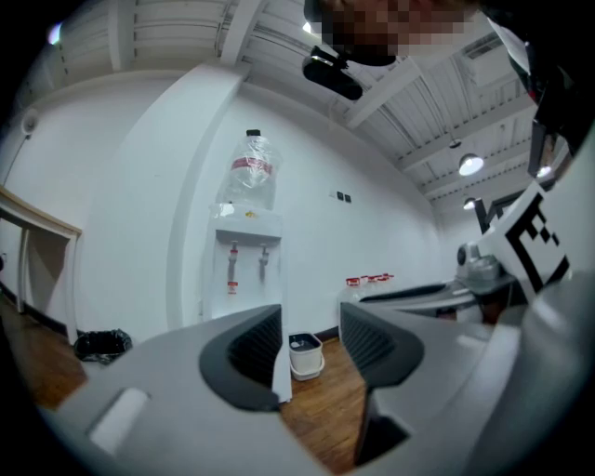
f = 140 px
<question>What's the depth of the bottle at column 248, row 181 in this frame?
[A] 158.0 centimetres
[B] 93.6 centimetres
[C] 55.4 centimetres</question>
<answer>C</answer>
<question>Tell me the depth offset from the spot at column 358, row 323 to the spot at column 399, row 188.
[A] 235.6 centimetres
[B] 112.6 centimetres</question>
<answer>A</answer>
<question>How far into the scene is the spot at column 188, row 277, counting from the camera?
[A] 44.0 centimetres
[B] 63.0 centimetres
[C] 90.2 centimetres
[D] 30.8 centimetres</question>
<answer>B</answer>
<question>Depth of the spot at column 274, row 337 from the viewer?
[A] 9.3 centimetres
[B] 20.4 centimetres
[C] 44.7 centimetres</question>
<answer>A</answer>
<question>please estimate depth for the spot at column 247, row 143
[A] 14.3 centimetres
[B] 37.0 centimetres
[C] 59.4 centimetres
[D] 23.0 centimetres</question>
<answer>C</answer>
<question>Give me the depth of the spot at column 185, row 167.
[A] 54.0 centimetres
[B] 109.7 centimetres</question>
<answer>A</answer>
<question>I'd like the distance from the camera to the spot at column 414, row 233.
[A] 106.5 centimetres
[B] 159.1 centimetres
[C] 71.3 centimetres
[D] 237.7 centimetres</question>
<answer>D</answer>
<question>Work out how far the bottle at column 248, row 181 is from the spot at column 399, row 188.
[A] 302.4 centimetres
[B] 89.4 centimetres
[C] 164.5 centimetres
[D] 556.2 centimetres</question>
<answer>A</answer>
